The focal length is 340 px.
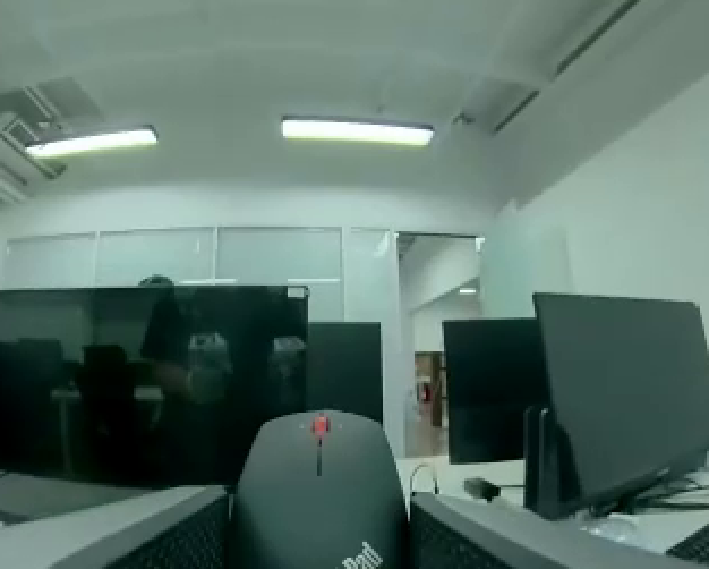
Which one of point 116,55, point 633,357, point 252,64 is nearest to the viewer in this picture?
point 633,357

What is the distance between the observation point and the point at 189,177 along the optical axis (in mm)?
3005

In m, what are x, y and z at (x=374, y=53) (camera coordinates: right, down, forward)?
(0.176, -1.773, 2.407)

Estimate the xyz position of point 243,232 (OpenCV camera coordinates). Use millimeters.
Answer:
(-1004, -490, 3014)

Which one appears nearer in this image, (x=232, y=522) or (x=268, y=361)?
(x=232, y=522)

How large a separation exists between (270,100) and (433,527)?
144.89 inches

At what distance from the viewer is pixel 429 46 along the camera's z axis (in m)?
2.453

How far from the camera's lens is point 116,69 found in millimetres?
2371

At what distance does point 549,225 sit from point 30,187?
511.5 cm

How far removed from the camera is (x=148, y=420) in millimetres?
365

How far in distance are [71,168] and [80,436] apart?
3.837 m

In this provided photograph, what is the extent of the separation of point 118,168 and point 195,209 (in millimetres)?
988

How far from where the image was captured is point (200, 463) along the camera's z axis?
366 mm

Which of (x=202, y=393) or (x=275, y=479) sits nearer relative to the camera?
(x=275, y=479)

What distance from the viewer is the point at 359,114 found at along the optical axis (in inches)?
131.61

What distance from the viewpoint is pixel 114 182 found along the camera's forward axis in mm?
2876

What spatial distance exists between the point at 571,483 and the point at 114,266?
3452 mm

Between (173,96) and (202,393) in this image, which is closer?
(202,393)

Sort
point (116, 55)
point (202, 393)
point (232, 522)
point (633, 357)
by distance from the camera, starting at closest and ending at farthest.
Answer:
1. point (232, 522)
2. point (202, 393)
3. point (633, 357)
4. point (116, 55)

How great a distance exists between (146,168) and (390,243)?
249.0 centimetres

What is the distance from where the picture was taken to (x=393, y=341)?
3.014 metres

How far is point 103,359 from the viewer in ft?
1.212

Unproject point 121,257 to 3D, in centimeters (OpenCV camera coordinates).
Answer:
(-213.1, -29.8, 274.6)
